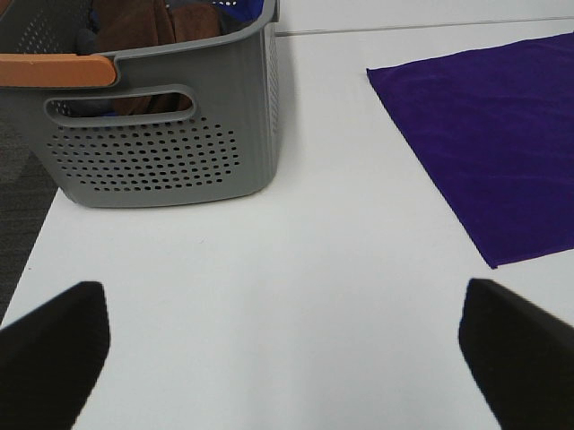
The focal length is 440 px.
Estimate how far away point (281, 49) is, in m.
0.632
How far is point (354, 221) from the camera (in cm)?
43.0
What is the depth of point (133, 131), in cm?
36.8
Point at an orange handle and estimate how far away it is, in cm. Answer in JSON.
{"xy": [54, 71], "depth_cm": 31.3}
